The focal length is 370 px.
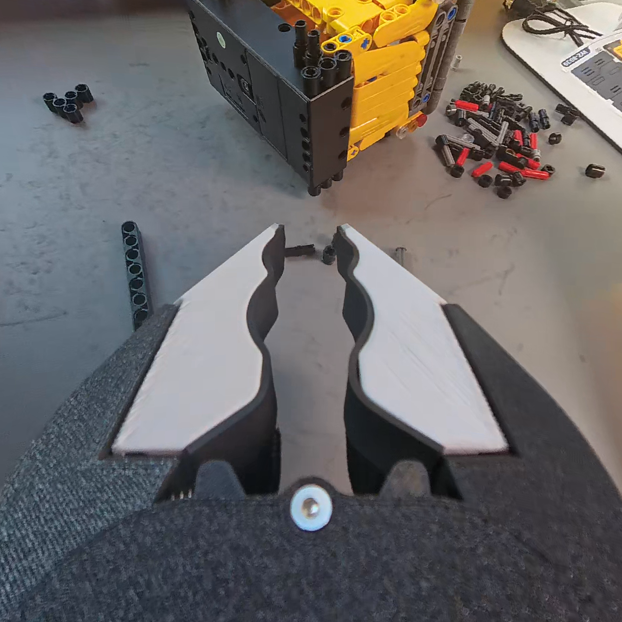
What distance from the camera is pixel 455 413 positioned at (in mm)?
71

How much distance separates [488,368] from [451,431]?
19 mm

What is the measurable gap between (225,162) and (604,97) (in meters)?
0.287

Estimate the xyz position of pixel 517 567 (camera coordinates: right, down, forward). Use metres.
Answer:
(0.026, 0.031, 0.050)

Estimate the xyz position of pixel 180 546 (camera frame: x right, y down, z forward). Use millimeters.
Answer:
(-16, 29, 52)

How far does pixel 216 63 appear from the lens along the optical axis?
191 millimetres

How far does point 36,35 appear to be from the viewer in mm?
234

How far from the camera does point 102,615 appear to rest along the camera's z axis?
1.86 inches

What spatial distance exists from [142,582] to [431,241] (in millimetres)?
194

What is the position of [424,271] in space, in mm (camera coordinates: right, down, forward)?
(62, -23, 198)

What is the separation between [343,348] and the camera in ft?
0.588

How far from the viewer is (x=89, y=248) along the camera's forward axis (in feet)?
0.605

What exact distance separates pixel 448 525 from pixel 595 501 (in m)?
0.025

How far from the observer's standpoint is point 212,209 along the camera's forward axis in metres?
0.199

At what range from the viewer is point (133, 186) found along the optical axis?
0.655ft

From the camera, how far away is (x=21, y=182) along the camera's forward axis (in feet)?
0.634
